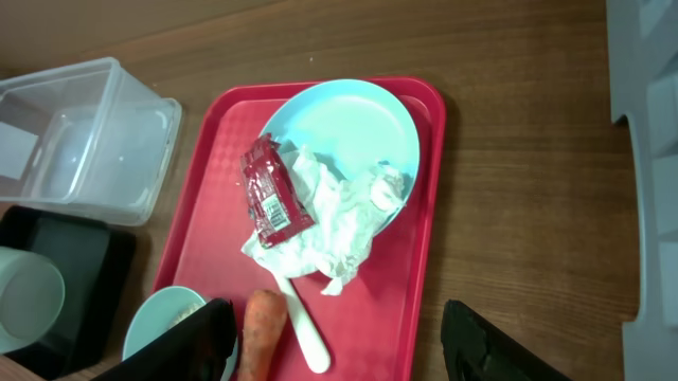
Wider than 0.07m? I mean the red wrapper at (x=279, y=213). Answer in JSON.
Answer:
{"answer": false}
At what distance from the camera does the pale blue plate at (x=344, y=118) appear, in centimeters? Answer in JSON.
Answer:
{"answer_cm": 37}
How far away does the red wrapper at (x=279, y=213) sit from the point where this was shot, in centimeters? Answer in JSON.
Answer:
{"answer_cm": 32}
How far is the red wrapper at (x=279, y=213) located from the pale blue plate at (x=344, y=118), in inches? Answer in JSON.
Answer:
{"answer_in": 5}
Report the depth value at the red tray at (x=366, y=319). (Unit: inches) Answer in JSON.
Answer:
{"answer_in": 12}
